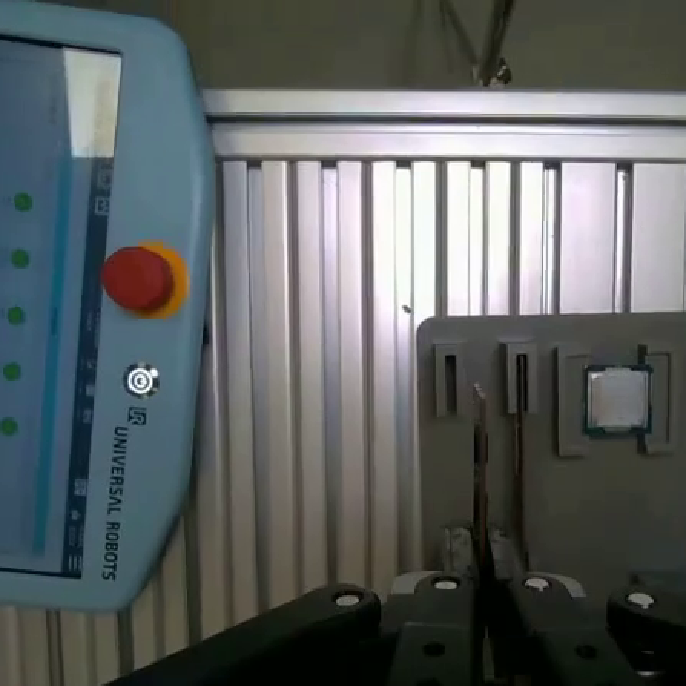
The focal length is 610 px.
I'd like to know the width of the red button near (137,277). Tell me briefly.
That'd be about 0.030 meters.
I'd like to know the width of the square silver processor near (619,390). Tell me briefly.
That'd be about 0.033 meters.
